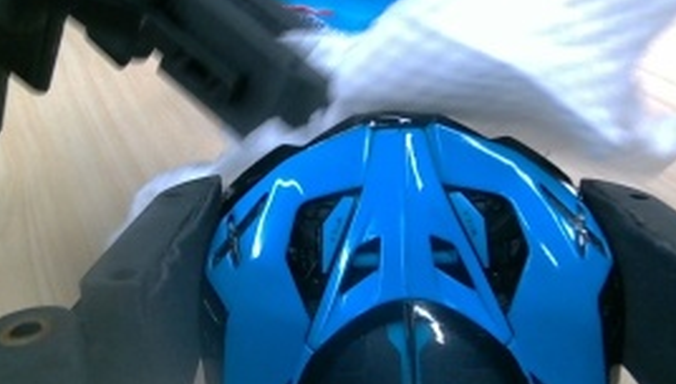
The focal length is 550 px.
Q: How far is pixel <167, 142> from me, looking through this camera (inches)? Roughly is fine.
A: about 12 in
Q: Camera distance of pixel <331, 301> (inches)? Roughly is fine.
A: about 3 in
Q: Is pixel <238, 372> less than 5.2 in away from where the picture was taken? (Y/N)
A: Y
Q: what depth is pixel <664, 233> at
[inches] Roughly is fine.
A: about 3 in
